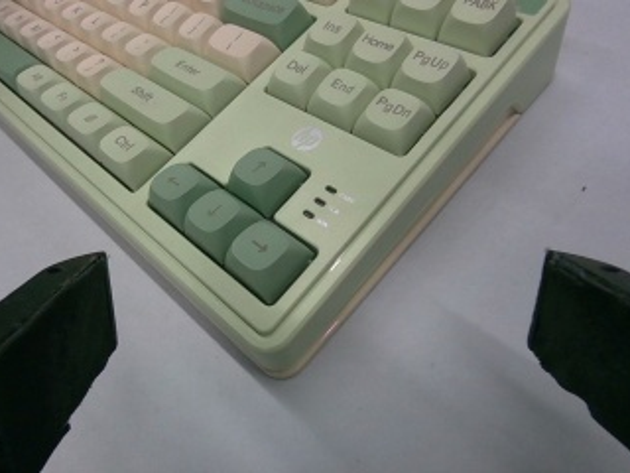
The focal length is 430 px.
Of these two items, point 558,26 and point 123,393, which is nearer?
point 123,393

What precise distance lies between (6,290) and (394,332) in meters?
0.138

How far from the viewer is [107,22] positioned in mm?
182

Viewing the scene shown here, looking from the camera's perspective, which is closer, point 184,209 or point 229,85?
point 184,209

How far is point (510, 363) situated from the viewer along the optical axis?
0.380 feet

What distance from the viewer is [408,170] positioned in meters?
0.122

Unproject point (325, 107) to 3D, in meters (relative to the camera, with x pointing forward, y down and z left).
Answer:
(0.135, -0.040, -0.003)

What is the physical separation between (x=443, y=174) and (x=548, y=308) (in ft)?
0.189

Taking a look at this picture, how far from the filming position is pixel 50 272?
0.076m

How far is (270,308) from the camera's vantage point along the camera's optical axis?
4.27 inches

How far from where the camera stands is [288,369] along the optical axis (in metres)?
0.117

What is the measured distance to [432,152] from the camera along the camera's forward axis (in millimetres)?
125

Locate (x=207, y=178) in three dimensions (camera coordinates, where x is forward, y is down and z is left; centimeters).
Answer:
(13.4, -1.9, 3.4)

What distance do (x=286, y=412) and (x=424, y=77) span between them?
0.103 meters

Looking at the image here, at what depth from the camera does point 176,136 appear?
14.2 centimetres

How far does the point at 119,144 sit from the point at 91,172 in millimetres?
14

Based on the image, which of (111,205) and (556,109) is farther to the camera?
(556,109)

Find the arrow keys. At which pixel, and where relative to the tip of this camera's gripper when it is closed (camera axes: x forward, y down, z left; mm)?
(229, 217), offset (4, -12, 23)
